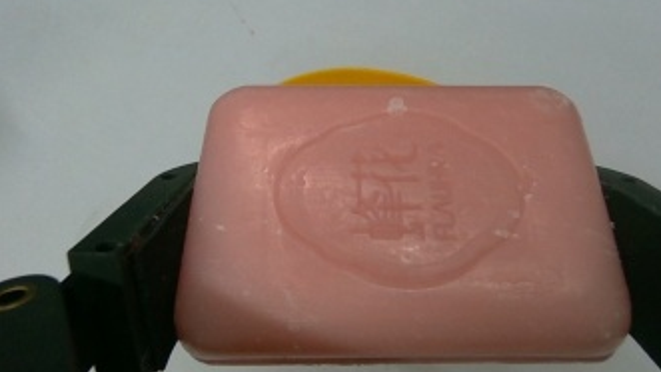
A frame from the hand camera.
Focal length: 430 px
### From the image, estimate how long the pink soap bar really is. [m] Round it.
0.08 metres.

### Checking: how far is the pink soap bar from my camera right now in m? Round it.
0.07 metres.

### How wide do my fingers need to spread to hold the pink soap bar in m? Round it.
0.05 metres.

